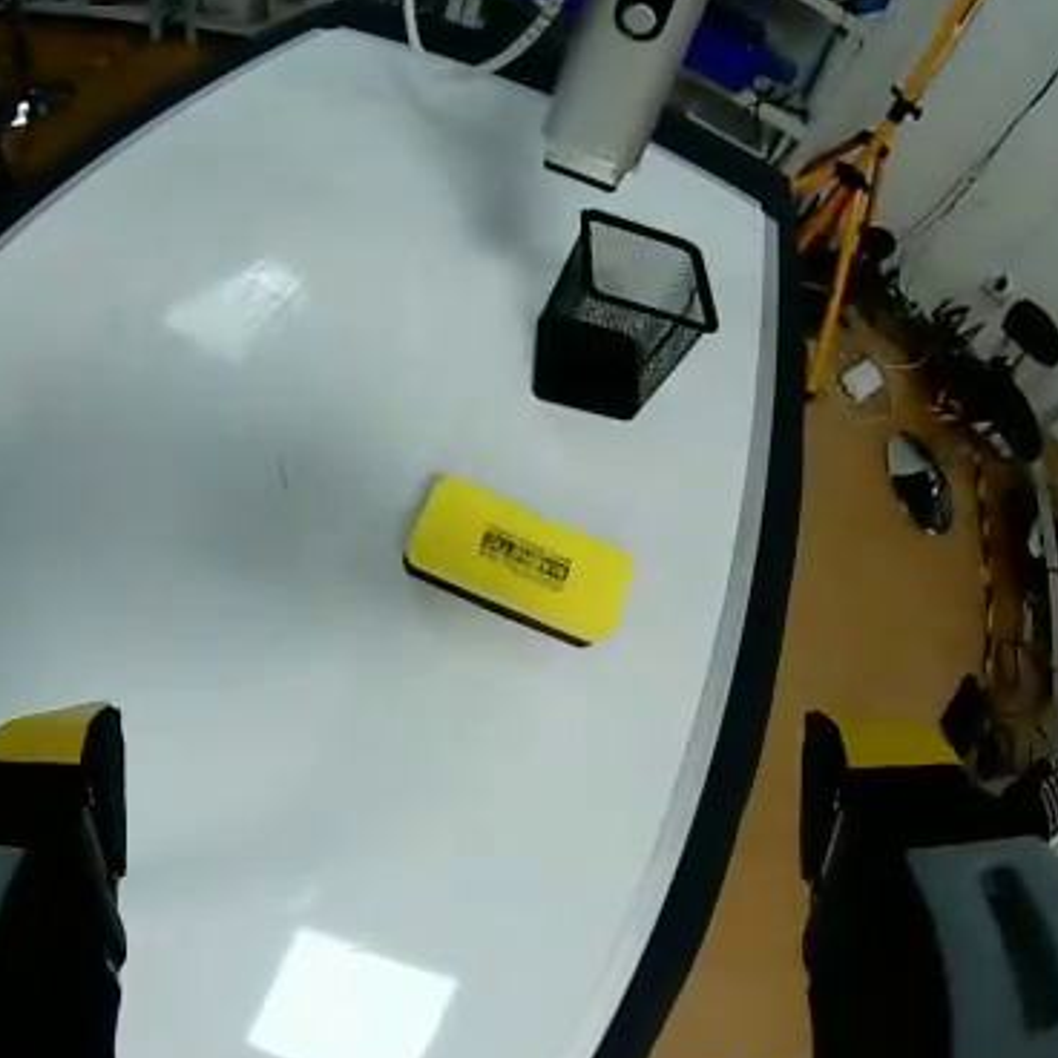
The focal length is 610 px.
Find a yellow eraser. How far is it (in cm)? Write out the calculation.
Position in the image: (521, 564)
Edge pixels: (417, 518), (623, 608)
Apparent size = √((623 - 417)² + (608 - 518)²) = 225 px
True size ≈ 11.1 cm
Distance = focal length × true size / apparent size = 610 × 11.1 / 225 = 30.1 cm
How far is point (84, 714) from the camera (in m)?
0.077
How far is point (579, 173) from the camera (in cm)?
26.5
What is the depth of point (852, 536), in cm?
142.7
